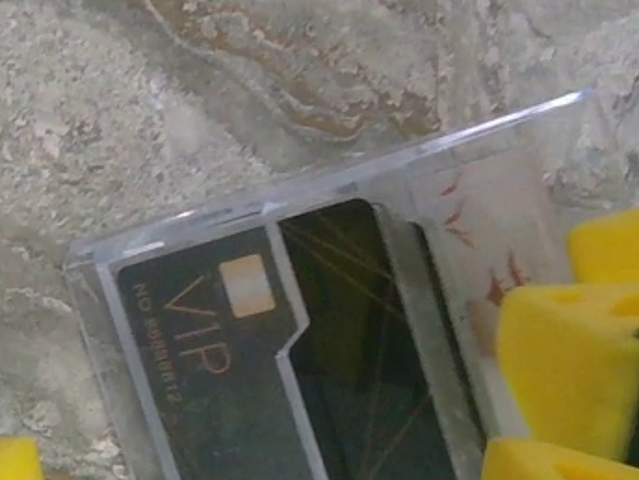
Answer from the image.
- the dark VIP card @ (242, 447) distance to camera: 14.5 centimeters
- 3D dist the dark VIP card @ (242, 447) to the point at (504, 378): 5.2 centimeters
- spatial distance the point at (504, 397) to the point at (259, 220): 5.7 centimeters
- the point at (504, 397) depth value: 14.2 centimeters
- the point at (504, 378) z distance from camera: 14.3 centimeters
- extra depth of the point at (487, 209) over the point at (591, 311): 3.4 centimeters
- viewer distance to the point at (259, 220): 13.7 centimeters
- the point at (244, 244) depth estimate: 13.8 centimeters
